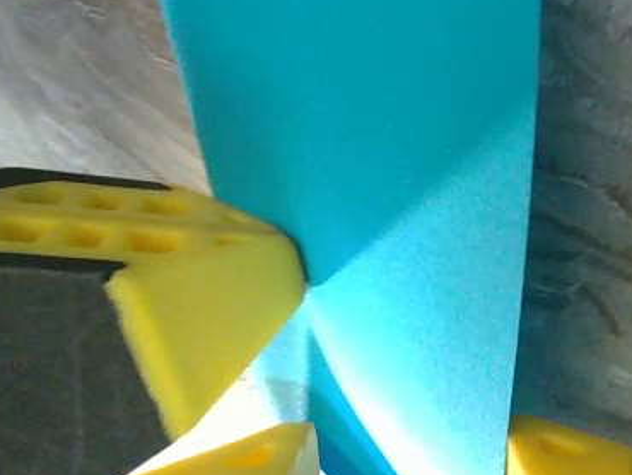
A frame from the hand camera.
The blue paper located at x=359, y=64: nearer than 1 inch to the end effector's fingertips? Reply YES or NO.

NO.

